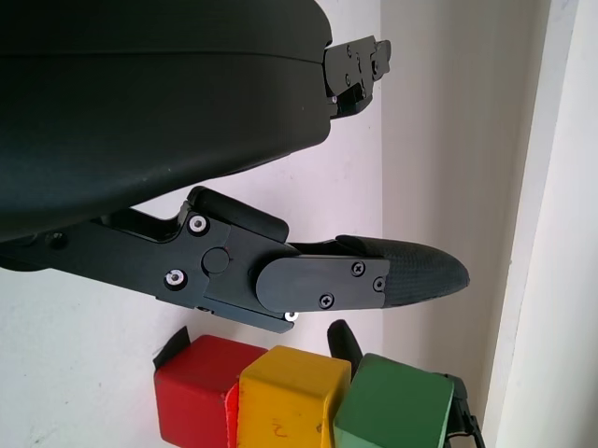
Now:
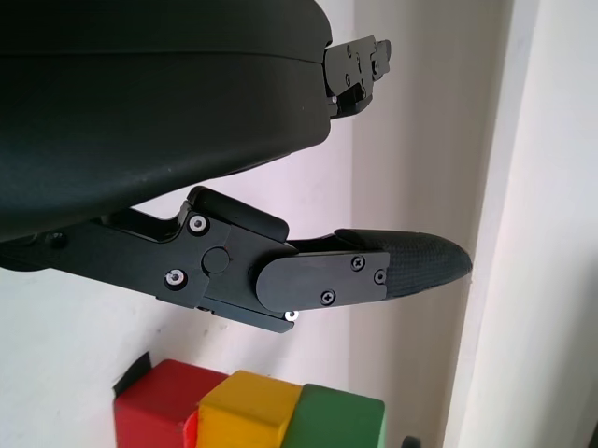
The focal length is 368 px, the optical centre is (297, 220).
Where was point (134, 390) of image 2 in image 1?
[173, 363]
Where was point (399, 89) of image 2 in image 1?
[430, 61]
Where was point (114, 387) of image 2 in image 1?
[154, 360]
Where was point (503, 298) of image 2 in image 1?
[545, 279]
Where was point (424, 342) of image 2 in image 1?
[460, 326]
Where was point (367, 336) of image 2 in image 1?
[400, 321]
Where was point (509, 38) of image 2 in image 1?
out of view
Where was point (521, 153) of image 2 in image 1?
[565, 123]
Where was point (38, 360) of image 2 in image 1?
[81, 328]
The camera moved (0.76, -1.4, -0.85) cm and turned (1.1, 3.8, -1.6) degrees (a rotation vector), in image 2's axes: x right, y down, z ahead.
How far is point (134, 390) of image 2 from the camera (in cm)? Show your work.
Same point in image 1: (173, 363)
Lens distortion: small
Without the rotation = (173, 363) rotated by (-1.1, -3.8, 1.6) degrees = (140, 371)
Parallax in y = 371 - 390 = -19 px
Pixels from centre = 371 - 220 = 151 px
Depth = (focal length * move down - pixels from centre * move ahead) / parallax = (368 * (-1.4) - 151 * (-0.85)) / (-19) = (-515.2 - (-128.35)) / (-19) = -386.85 / (-19) = 20.4 cm
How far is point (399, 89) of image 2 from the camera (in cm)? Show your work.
Same point in image 1: (430, 61)
Lens distortion: small
Without the rotation = (430, 61) rotated by (-1.1, -3.8, 1.6) degrees = (406, 76)
Parallax in y = 76 - 89 = -13 px
Pixels from centre = 76 - 220 = -144 px
Depth = (focal length * move down - pixels from centre * move ahead) / parallax = (368 * (-1.4) - (-144) * (-0.85)) / (-13) = (-515.2 - 122.4) / (-13) = -637.6 / (-13) = 49.0 cm
